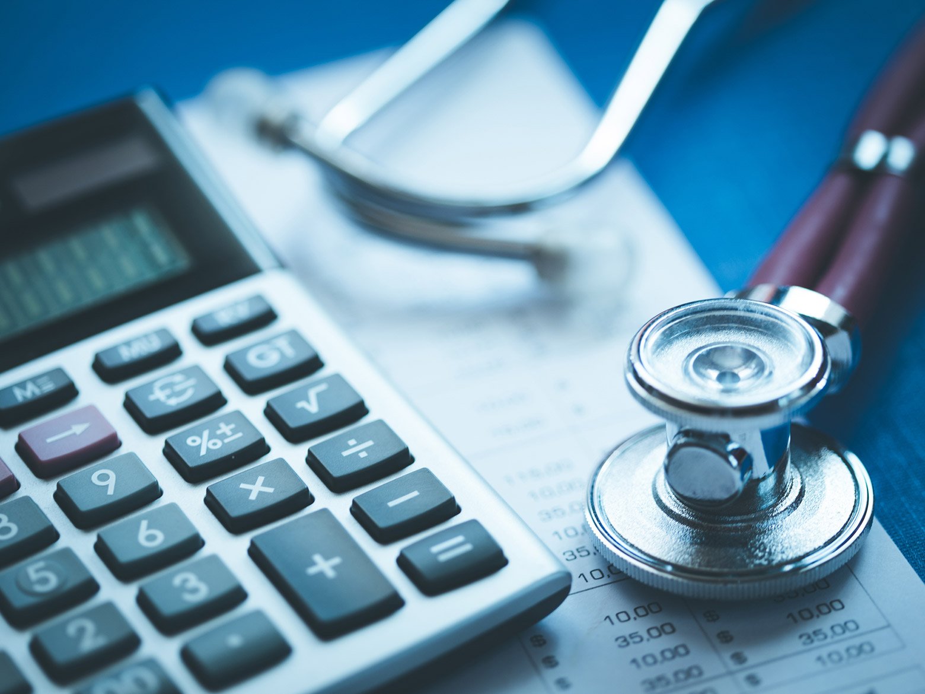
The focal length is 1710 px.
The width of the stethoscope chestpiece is 1.8 in.
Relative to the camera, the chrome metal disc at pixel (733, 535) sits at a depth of 10.3 in.
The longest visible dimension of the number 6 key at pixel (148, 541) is 0.6 in.
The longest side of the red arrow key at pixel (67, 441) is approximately 0.6 in.
